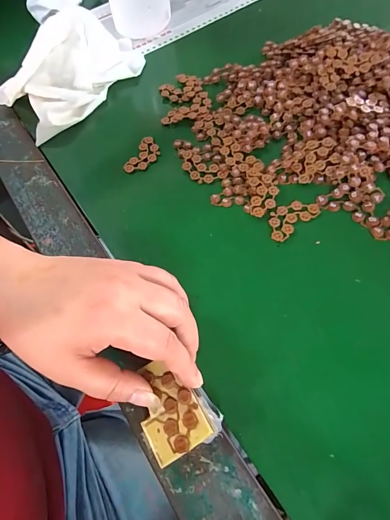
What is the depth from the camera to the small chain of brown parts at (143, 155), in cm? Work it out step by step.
Edge pixels: (152, 137), (127, 173)
Real span parallel to the image plane ≈ 4.5 cm
Apparent span = √((152 - 127)² + (173 - 137)²) = 44 px
Focal length ≈ 330 px
Depth = focal length · real span / apparent span = 330 · 4.5 / 44 = 33.8 cm
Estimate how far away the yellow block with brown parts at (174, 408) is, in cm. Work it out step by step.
Edge pixels: (142, 368), (188, 453)
Real span parallel to the image plane ≈ 5.9 cm
Apparent span = √((188 - 142)² + (453 - 368)²) = 97 px
Depth = focal length · real span / apparent span = 330 · 5.9 / 97 = 20.1 cm
